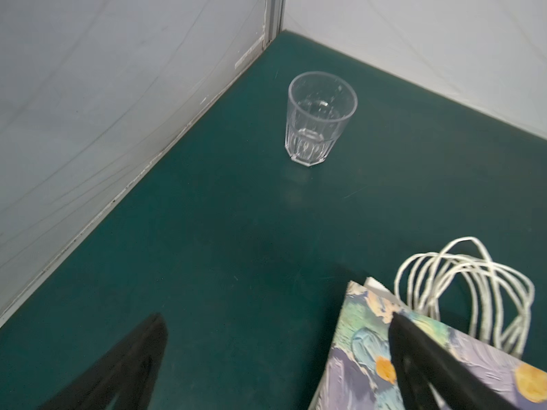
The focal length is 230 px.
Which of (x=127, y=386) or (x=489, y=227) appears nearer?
(x=127, y=386)

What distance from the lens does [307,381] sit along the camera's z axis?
0.714ft

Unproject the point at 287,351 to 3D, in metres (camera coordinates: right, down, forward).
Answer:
(0.014, 0.132, 0.226)

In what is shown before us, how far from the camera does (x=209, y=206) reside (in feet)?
0.94

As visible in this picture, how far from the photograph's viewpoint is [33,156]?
0.21 metres

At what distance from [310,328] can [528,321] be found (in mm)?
236

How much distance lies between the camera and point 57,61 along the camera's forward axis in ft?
0.67

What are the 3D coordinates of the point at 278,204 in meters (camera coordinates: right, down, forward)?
(0.006, -0.002, 0.298)

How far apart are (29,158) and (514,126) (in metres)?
0.70

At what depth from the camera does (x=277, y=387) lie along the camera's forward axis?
213mm

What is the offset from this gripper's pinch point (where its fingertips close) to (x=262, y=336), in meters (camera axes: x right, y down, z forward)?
(-0.012, 0.073, 0.133)

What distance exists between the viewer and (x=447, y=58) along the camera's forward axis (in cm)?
40.5

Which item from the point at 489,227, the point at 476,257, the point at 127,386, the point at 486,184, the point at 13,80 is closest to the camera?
the point at 127,386

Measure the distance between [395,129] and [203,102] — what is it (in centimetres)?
33.1

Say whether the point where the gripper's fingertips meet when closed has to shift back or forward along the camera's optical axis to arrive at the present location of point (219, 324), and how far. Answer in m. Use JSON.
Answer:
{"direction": "forward", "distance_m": 0.134}

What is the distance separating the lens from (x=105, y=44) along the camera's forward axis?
232mm

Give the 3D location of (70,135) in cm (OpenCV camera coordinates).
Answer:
(-20.8, -6.7, 23.6)

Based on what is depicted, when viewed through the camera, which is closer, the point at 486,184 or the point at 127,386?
the point at 127,386

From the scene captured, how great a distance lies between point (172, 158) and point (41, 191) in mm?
134

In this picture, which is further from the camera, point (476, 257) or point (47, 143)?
point (476, 257)

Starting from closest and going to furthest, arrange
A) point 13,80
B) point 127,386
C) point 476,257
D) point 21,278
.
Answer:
1. point 127,386
2. point 13,80
3. point 21,278
4. point 476,257

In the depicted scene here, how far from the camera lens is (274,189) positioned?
0.31m

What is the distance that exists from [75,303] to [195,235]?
12.4cm

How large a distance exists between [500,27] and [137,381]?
578mm

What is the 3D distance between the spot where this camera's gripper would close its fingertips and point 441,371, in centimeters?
5.6

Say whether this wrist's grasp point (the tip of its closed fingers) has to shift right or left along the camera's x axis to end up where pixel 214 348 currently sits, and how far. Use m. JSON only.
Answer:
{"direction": "left", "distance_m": 0.057}

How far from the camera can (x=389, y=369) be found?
197mm
